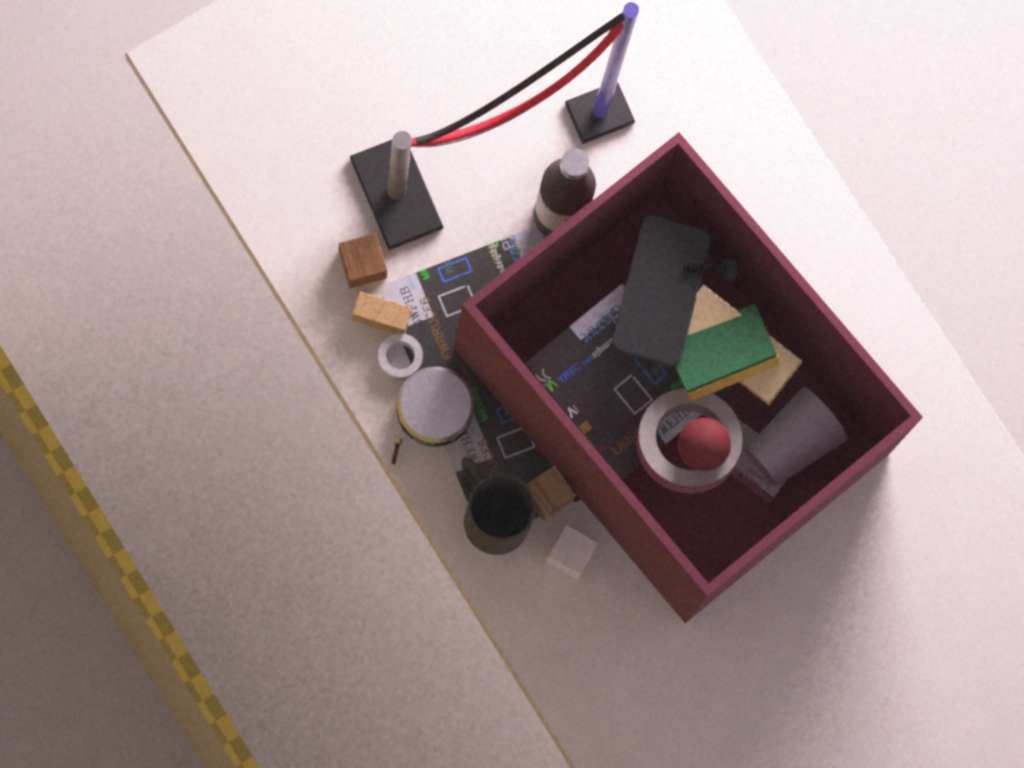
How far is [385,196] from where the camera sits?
4000 millimetres

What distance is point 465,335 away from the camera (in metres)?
3.877

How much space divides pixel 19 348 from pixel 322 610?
20.30 inches

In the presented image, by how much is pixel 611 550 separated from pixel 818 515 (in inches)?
9.22

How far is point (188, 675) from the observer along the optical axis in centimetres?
354.6

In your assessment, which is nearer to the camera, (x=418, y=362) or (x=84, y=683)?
(x=418, y=362)

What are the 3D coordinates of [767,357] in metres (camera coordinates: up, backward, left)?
(0.028, -3.810, -0.272)

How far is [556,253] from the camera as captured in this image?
12.697ft

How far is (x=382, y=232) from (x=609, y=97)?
0.295m

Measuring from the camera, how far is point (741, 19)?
474.1cm

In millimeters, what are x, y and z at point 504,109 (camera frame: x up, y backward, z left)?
(310, -4044, 8)

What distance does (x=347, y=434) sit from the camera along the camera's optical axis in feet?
15.094

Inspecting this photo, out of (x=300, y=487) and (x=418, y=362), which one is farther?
(x=300, y=487)

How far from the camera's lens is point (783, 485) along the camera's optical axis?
3.973 m

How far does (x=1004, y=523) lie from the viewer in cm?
398.4

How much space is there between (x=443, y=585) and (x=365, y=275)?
0.721 m

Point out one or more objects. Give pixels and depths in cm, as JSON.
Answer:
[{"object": "phone", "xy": [660, 291], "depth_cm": 384.0}]
